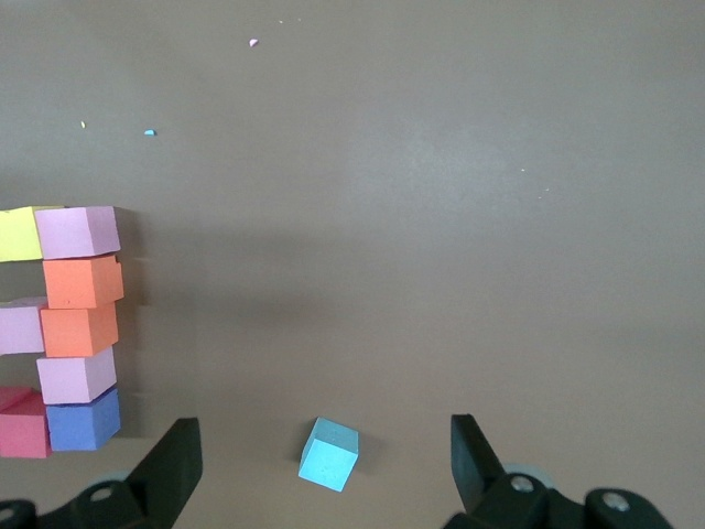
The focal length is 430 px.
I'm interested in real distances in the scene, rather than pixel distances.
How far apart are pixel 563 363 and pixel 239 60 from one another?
0.585m

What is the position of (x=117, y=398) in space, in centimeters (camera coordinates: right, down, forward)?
(-33.4, 18.6, 59.4)

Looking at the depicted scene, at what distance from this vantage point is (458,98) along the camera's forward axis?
534mm

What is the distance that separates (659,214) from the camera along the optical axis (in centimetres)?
55.2

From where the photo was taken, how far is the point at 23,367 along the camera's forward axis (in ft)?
1.954

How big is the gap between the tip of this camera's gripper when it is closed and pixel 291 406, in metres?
0.461

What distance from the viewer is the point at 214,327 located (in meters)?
0.582

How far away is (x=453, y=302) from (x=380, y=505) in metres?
0.319

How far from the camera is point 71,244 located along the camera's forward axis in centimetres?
50.6

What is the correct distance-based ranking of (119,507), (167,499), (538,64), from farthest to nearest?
(538,64) > (167,499) > (119,507)

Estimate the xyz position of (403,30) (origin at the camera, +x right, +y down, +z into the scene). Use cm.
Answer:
(6.0, -29.1, 52.3)

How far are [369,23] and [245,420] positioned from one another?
551 mm

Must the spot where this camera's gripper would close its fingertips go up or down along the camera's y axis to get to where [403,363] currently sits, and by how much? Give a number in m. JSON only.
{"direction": "down", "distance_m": 0.073}

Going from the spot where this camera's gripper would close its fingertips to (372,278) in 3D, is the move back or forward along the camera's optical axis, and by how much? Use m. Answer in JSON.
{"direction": "forward", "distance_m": 0.405}

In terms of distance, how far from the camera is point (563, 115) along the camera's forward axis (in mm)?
536

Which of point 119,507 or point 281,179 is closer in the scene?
point 119,507

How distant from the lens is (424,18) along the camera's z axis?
0.521 m

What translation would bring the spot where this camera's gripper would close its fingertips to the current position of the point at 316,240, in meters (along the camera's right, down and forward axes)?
(-0.039, -0.093, 0.399)

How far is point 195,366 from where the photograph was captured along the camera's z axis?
591 millimetres

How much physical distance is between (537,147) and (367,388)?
39.0 cm

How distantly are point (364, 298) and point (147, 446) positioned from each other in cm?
38.2

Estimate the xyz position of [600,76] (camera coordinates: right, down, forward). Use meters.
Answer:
(0.308, -0.237, 0.529)

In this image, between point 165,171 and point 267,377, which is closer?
point 165,171

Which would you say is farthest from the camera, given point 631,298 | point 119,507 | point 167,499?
point 631,298

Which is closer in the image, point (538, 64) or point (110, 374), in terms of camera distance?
point (538, 64)

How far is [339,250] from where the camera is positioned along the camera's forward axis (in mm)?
564

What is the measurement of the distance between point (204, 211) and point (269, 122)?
0.142 metres
